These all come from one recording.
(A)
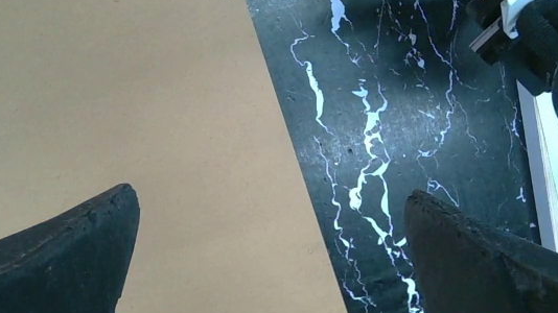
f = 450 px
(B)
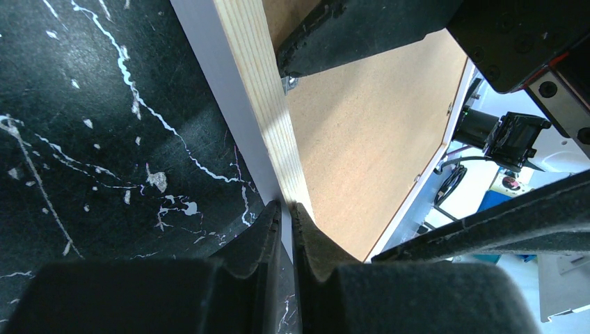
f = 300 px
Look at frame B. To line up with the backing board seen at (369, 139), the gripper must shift right.
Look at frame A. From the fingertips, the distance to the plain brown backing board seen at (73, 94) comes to 270 mm.
